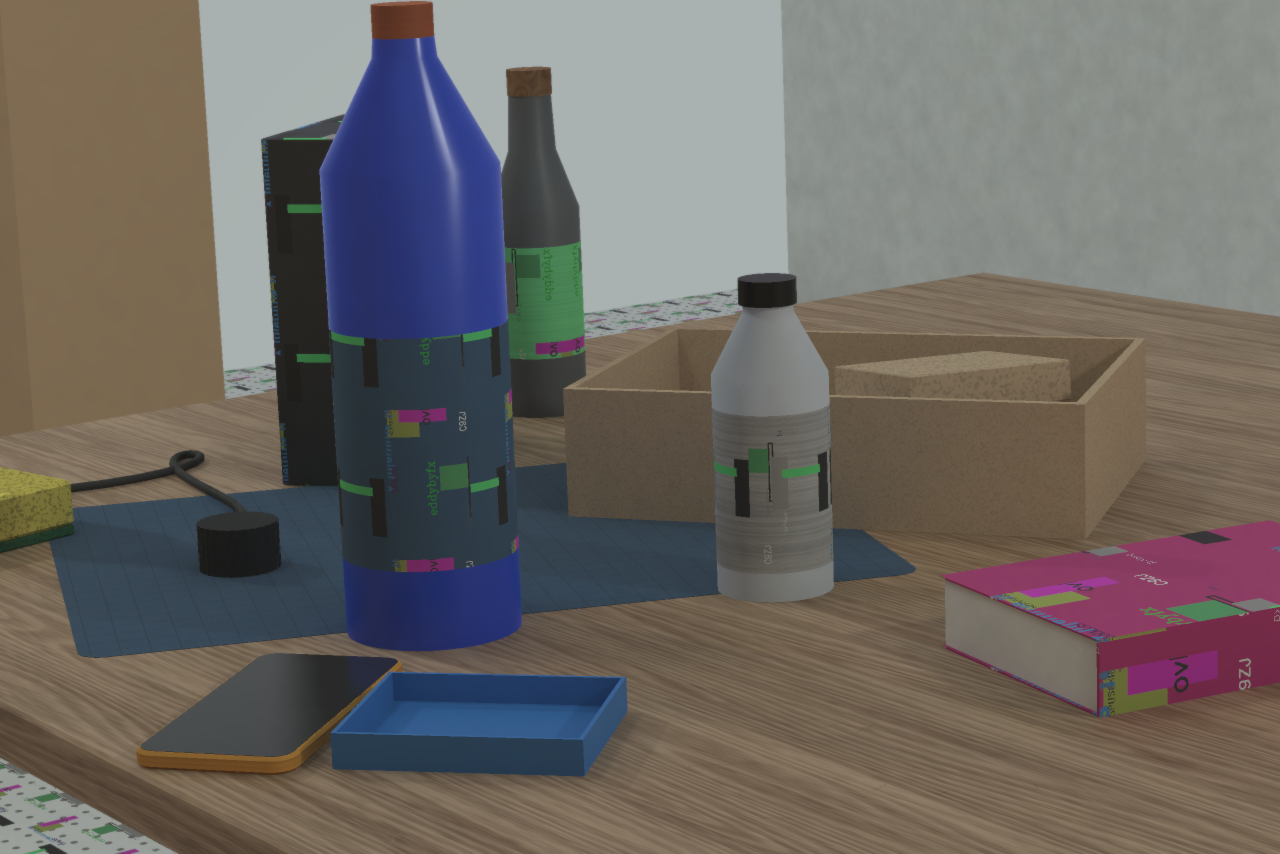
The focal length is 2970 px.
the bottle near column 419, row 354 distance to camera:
4.7 ft.
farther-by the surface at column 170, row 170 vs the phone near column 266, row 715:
9.8 ft.
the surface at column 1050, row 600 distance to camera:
4.5 ft.
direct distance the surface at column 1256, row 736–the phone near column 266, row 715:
1.4 ft.
